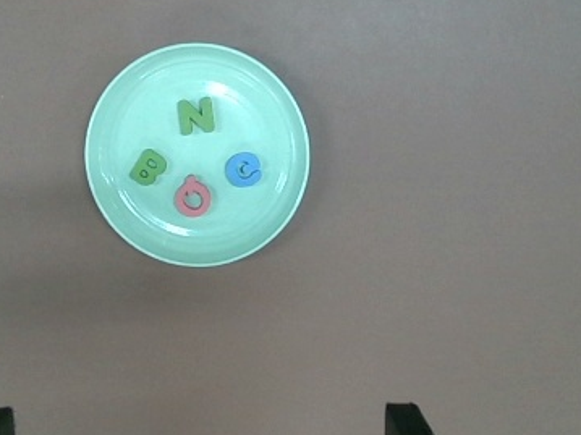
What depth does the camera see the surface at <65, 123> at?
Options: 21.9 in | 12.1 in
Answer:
21.9 in
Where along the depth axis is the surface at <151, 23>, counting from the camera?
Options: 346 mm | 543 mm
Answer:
543 mm
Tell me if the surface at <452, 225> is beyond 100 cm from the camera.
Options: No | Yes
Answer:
No
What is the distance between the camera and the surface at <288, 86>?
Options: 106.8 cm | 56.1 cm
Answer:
56.1 cm
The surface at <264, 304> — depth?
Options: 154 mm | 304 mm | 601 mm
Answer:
601 mm
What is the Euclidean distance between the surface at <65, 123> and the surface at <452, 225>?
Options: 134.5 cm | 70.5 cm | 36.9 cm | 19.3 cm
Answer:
36.9 cm
